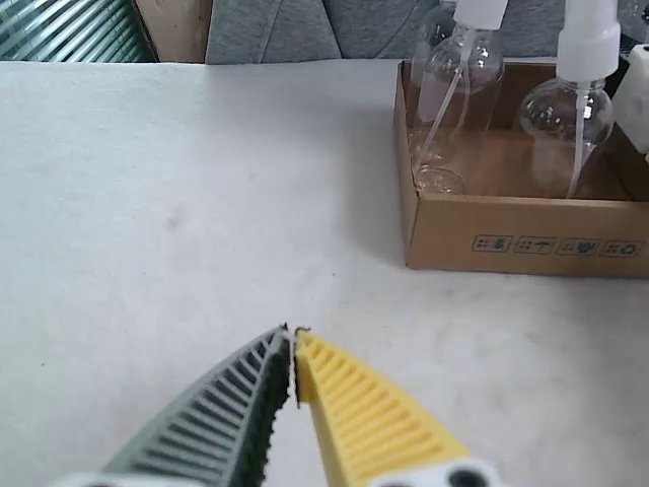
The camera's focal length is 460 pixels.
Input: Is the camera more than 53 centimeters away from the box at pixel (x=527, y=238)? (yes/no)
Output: No.
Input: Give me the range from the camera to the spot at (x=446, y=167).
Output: 29.2 centimeters.
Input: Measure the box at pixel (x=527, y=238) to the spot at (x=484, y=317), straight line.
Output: 4.6 centimeters.
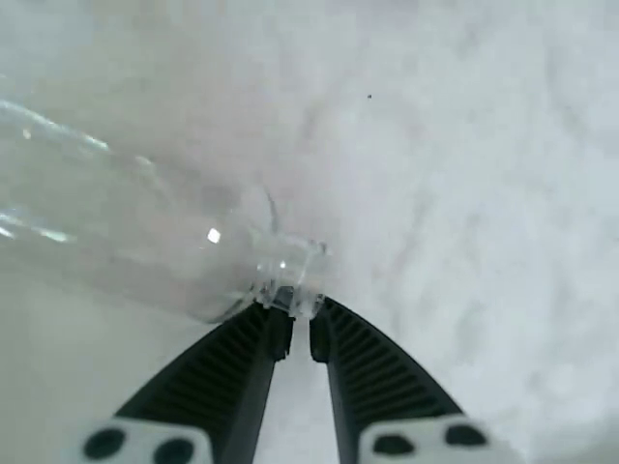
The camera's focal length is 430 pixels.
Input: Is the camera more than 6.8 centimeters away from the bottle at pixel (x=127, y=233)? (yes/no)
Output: Yes.
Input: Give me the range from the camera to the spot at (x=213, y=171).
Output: 12.7 centimeters.
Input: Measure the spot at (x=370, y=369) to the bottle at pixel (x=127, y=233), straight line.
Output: 8.0 centimeters.
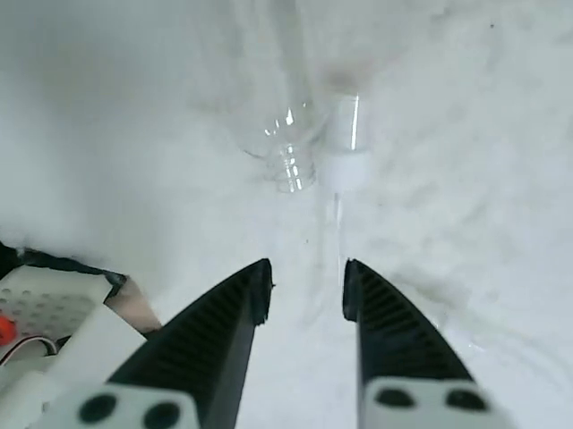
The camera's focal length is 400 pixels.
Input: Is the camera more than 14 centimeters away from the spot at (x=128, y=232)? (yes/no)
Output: Yes.
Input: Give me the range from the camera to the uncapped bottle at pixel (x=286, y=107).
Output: 17.7 centimeters.
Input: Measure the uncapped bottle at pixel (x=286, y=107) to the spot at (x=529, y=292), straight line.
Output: 15.4 centimeters.
